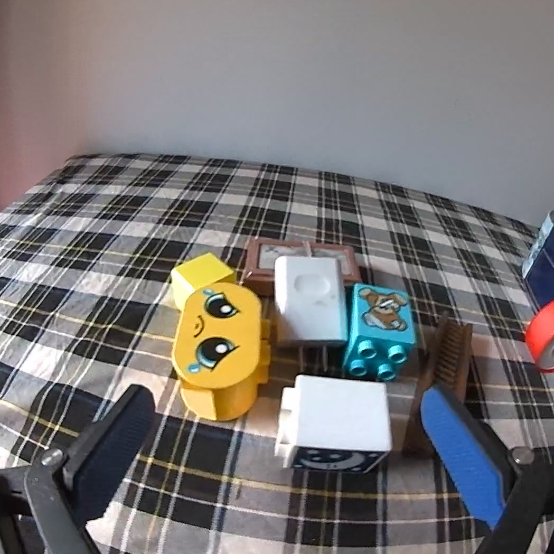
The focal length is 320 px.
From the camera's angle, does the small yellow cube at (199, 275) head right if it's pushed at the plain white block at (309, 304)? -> yes
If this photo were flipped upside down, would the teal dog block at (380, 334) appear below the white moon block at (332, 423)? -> yes
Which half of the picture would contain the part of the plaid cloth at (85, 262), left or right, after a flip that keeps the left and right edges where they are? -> left
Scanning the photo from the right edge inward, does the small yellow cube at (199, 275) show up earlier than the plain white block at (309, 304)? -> no
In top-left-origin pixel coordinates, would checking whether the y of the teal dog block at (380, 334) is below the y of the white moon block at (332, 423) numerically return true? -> yes
